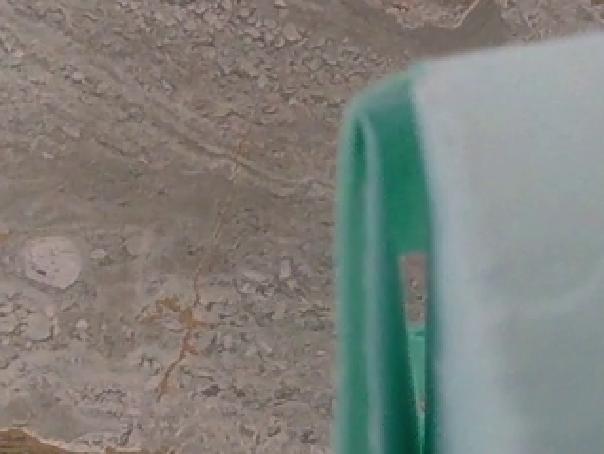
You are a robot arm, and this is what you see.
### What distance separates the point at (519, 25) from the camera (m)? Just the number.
0.159

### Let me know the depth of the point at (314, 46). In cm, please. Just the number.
15.8

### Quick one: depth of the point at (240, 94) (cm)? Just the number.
15.7

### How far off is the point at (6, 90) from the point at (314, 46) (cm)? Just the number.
5.9

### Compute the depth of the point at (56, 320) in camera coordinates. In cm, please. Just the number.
15.5

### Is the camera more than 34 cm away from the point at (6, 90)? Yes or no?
no

